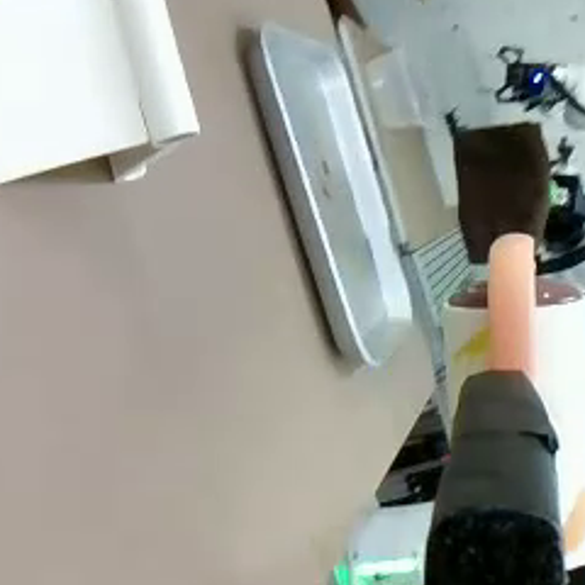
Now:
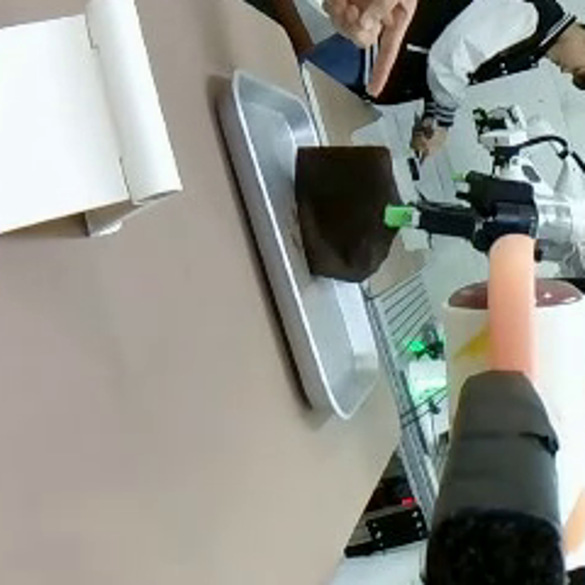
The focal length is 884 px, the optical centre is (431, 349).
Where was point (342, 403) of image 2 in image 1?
[372, 351]
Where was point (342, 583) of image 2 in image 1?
[374, 532]
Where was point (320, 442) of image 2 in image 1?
[350, 390]
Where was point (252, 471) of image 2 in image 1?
[279, 414]
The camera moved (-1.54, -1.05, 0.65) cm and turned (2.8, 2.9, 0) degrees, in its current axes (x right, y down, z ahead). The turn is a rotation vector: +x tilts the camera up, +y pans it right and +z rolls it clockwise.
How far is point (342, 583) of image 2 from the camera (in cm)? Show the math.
Match in image 1: (374, 532)
Lens distortion: too large to triangulate
Depth ≈ 111.2 cm
